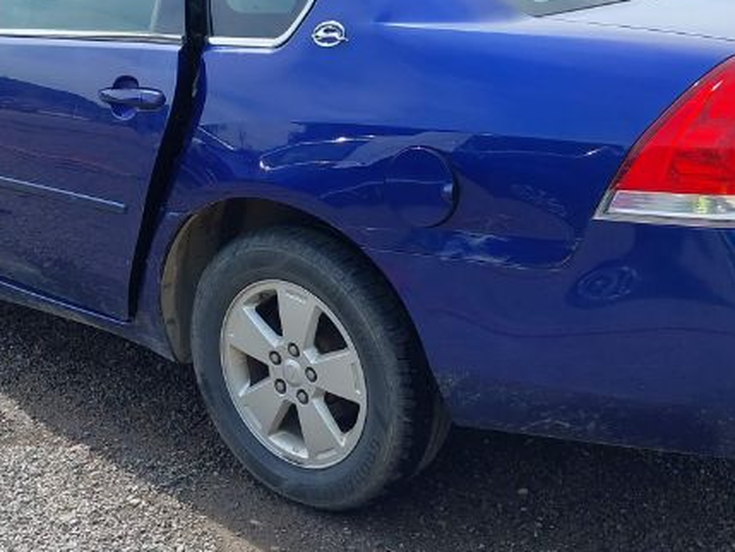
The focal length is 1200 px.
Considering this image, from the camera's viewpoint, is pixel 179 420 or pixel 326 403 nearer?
pixel 326 403

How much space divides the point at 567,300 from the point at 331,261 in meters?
0.61

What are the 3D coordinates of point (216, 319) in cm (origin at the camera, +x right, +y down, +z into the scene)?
(-39, 11, 316)

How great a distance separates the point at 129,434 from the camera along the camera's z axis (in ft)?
11.9

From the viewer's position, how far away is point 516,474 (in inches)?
131

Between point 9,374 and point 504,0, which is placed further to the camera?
point 9,374

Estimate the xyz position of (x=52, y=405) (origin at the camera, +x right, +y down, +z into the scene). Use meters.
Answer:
(-0.99, 0.41, 3.81)

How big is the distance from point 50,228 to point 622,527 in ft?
5.89

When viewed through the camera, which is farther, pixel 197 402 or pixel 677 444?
pixel 197 402

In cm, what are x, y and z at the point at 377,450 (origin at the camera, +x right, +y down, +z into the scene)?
(2, 41, 291)

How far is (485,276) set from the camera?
259 cm

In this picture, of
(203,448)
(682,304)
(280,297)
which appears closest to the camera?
(682,304)

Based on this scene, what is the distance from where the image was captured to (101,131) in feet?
10.6

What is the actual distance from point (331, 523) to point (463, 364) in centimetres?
66

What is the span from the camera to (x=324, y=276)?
284 cm

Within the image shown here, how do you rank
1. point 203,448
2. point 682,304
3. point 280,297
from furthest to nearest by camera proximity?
point 203,448 > point 280,297 > point 682,304

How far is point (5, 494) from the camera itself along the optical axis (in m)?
3.29

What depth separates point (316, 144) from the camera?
9.07 feet

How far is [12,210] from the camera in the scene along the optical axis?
3.60 metres

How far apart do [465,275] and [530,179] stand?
27cm

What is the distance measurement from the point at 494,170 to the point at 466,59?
0.27m

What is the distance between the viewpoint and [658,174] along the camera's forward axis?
7.76ft

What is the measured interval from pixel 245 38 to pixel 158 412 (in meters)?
1.31
